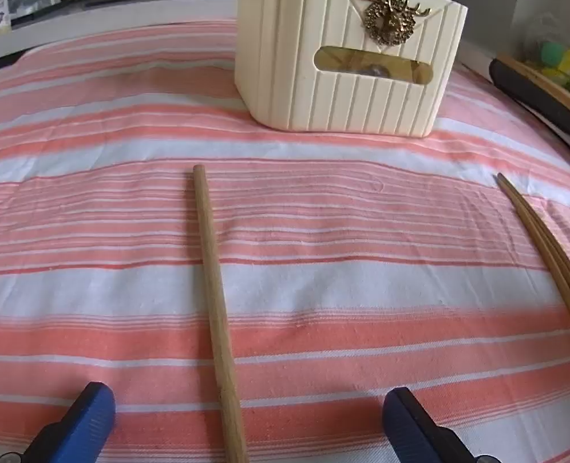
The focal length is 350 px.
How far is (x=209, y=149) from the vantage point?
21.7 centimetres

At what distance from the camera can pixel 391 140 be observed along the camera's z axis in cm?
26.5

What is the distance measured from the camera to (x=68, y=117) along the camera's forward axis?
24.2 cm

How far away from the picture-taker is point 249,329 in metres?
0.129

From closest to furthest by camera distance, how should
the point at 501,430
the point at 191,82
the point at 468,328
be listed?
the point at 501,430 → the point at 468,328 → the point at 191,82

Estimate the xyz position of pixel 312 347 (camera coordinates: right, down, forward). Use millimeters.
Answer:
(11, 43, 127)

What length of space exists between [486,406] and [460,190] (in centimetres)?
15.8

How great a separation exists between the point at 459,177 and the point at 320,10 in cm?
15.3

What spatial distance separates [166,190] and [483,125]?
35.0 cm

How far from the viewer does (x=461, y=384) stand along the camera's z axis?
0.121 m

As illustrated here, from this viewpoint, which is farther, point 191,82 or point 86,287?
point 191,82

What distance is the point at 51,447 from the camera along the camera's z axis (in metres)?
0.060

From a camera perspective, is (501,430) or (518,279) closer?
(501,430)

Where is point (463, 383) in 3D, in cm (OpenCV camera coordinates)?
(7.5, 5.8, 12.1)

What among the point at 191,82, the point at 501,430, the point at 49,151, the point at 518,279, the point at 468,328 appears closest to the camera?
the point at 501,430

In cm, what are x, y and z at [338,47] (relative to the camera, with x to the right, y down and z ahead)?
(3.8, -12.5, 21.5)

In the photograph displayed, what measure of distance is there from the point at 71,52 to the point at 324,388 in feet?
1.841

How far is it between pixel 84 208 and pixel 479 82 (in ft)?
2.311

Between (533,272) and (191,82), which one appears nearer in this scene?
(533,272)

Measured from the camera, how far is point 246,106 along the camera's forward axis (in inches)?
10.81

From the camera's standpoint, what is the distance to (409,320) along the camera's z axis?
0.465 ft

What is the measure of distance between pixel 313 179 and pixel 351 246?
0.055m

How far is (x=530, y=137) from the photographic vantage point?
39.0cm
